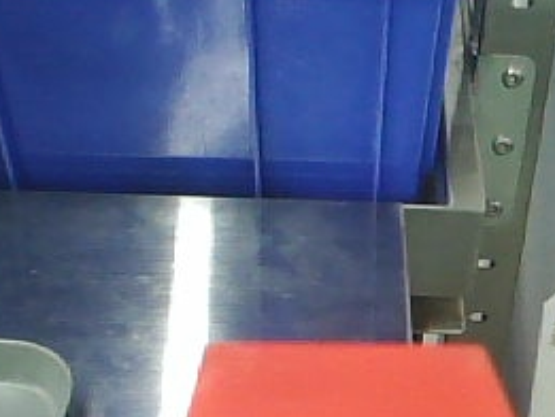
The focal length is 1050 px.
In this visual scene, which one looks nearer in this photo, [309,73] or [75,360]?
[75,360]

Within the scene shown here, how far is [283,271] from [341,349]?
1.289 ft

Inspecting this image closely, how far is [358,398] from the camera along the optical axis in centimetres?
10.2

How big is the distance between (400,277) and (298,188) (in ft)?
0.32

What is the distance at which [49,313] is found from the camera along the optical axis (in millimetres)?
481

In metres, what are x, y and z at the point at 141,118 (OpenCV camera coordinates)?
(-0.070, -0.047, 0.554)

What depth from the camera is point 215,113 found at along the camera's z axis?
21.61 inches

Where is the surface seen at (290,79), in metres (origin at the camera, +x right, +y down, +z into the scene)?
(0.007, -0.065, 0.531)

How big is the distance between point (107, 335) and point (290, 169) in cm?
15.1

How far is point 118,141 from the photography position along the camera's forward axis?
0.56m

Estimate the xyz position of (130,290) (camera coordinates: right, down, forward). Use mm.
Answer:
(-68, 39, 496)

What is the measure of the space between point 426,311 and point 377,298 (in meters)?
0.15

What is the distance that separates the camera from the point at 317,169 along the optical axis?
22.34 inches

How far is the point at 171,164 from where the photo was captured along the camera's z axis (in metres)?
0.57

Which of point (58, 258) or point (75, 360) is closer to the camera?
point (75, 360)

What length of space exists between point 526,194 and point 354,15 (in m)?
0.26

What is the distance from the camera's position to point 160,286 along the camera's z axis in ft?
1.64

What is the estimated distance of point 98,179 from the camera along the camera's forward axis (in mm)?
583

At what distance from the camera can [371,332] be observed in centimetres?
47.0

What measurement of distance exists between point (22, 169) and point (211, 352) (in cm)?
48.8
